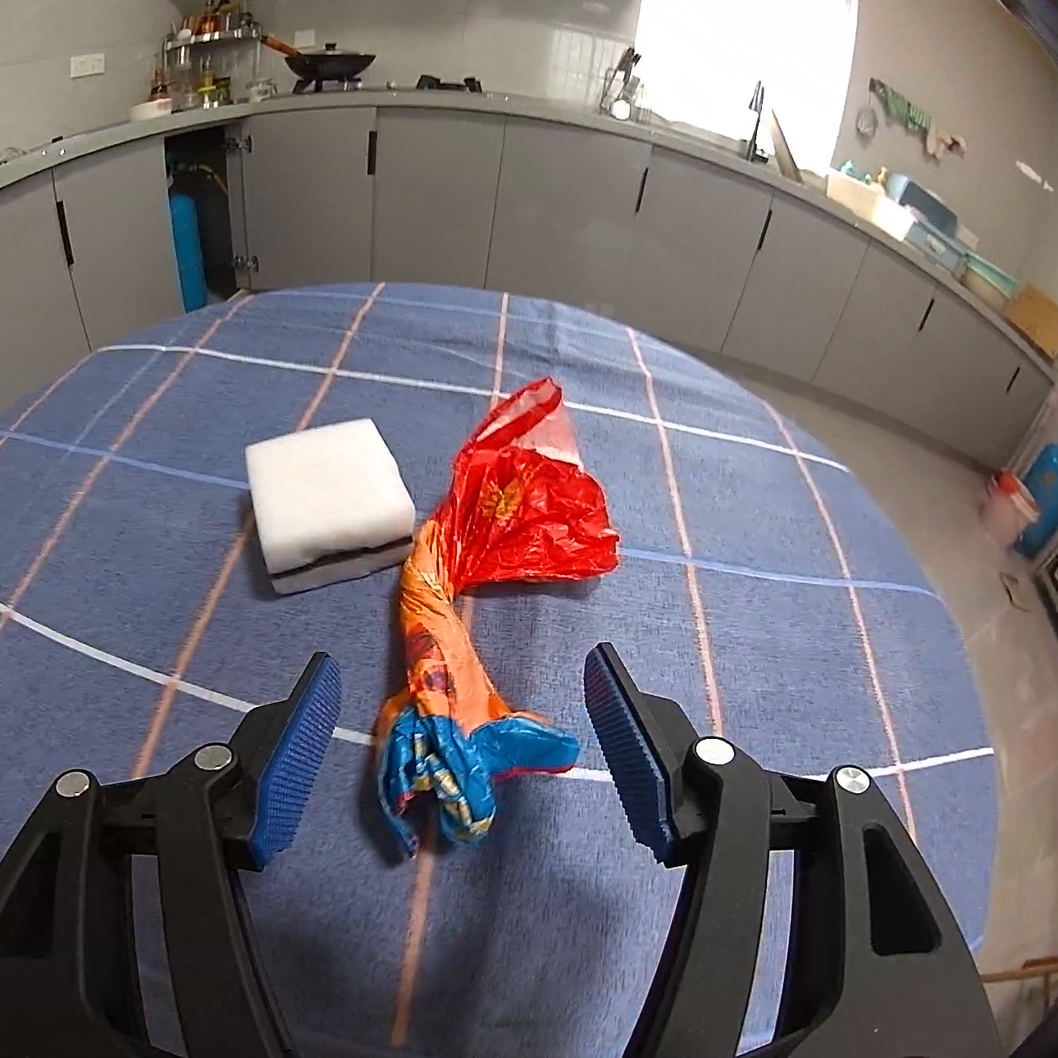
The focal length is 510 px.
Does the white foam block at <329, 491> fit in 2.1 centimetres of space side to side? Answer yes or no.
No
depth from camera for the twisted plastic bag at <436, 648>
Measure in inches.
Estimated at 5 inches.
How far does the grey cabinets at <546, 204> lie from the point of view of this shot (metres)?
Roughly 1.28 metres from the viewpoint.
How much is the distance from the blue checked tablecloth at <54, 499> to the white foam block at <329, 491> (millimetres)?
I get 145 millimetres.
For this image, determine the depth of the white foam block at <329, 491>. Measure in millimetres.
170 millimetres from the camera.
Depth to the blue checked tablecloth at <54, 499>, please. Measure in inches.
It's 7 inches away.
